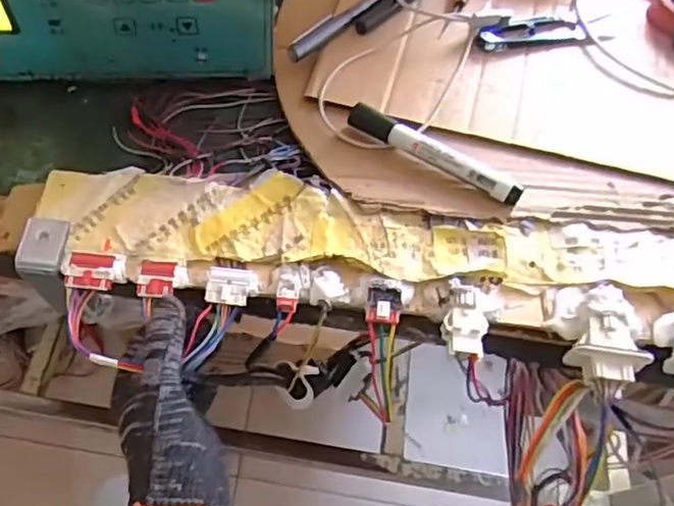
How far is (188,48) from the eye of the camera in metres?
0.478

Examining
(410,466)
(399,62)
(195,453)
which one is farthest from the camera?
(410,466)

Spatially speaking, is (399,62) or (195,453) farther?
(399,62)

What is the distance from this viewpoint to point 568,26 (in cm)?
54.3

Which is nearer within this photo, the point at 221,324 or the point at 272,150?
the point at 221,324

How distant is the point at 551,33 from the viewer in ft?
1.773

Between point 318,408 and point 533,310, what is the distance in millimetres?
699

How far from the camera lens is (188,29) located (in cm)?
46.4

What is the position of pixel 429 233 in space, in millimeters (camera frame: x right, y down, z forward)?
(61, -13, 441)

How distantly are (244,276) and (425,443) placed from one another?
34.81 inches

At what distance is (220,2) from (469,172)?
0.697 ft

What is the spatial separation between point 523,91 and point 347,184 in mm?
165

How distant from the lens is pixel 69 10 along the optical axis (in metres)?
0.439

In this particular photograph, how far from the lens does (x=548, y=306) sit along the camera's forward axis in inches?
16.72

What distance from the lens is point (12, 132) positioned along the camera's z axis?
0.483m

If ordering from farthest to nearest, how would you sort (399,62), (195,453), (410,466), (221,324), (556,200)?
1. (410,466)
2. (399,62)
3. (556,200)
4. (221,324)
5. (195,453)

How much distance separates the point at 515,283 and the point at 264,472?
79.7 centimetres

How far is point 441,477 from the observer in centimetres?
90.0

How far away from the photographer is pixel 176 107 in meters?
0.503

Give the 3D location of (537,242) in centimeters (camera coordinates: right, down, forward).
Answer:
(13.2, -0.7, 44.6)

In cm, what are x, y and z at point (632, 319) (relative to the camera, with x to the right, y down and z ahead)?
(17.6, 4.1, 40.9)

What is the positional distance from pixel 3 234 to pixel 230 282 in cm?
17.6

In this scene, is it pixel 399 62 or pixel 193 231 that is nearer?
pixel 193 231
